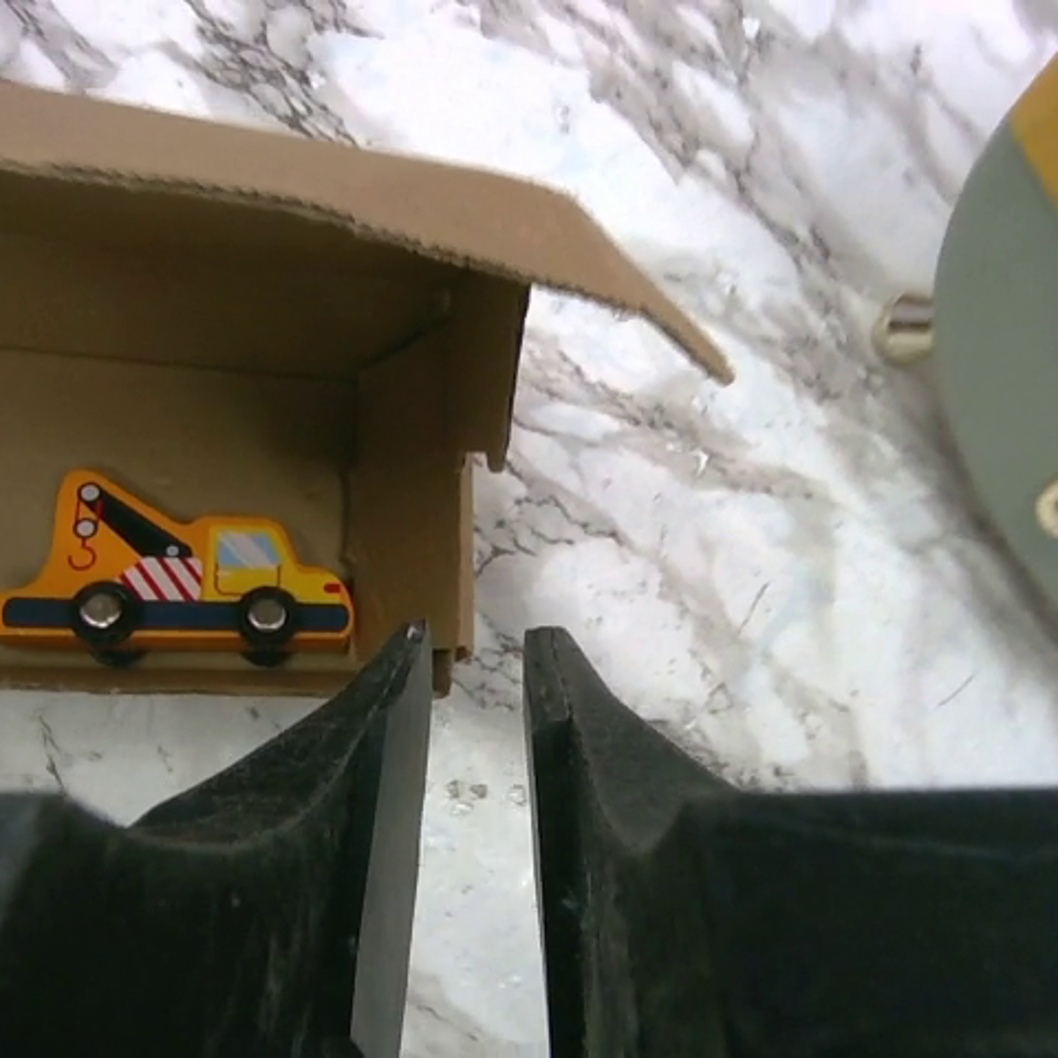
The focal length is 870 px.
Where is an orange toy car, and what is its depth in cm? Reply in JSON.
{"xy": [133, 583], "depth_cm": 22.0}
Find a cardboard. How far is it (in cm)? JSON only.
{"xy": [241, 320], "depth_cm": 23.4}
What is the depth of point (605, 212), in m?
0.31
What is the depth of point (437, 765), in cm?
25.0
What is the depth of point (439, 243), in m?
0.10
